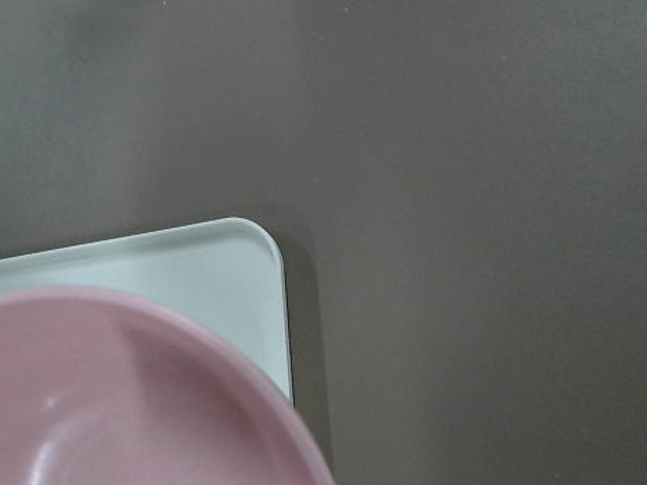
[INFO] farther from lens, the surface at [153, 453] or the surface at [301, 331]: the surface at [301, 331]
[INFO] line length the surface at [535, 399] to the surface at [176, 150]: 26.7 centimeters
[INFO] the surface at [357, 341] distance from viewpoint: 36.4 centimeters
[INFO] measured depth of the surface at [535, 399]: 32.5 centimeters
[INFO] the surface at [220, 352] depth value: 17.5 centimeters
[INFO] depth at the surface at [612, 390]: 31.3 centimeters
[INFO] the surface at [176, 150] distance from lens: 43.0 centimeters
